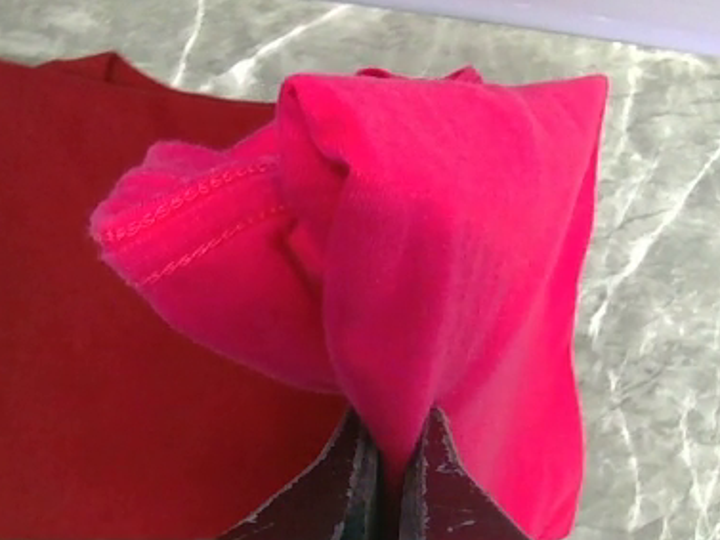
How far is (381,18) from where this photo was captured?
1.275 feet

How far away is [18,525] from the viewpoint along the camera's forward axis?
0.311 m

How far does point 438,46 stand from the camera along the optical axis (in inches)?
15.40

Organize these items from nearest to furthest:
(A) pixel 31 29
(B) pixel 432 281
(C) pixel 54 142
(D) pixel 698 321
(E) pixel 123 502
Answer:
(B) pixel 432 281
(E) pixel 123 502
(C) pixel 54 142
(A) pixel 31 29
(D) pixel 698 321

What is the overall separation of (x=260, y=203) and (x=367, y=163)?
21 millimetres

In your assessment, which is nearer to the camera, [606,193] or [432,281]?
[432,281]

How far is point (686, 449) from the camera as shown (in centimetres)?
38.1

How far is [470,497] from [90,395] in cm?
26.4

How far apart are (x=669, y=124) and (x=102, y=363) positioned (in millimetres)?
314

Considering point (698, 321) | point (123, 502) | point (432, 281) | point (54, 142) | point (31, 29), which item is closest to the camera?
point (432, 281)

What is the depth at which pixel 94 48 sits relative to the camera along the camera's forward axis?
0.368 m

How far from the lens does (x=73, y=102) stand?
345 millimetres

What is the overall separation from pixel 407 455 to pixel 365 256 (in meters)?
0.034

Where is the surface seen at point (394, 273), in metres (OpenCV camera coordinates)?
(0.006, 0.001, 0.127)

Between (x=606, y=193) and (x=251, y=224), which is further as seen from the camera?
(x=606, y=193)

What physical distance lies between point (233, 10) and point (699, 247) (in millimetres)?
272

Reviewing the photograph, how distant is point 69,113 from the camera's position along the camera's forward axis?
1.128 feet

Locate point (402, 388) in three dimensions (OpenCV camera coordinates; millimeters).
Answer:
(7, 20, 125)

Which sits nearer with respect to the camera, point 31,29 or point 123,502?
point 123,502

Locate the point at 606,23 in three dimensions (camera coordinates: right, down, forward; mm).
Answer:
(133, -132, 401)

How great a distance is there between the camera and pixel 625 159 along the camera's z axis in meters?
0.398

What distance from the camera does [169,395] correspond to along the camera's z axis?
0.327m

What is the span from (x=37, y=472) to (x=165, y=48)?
20.1 cm
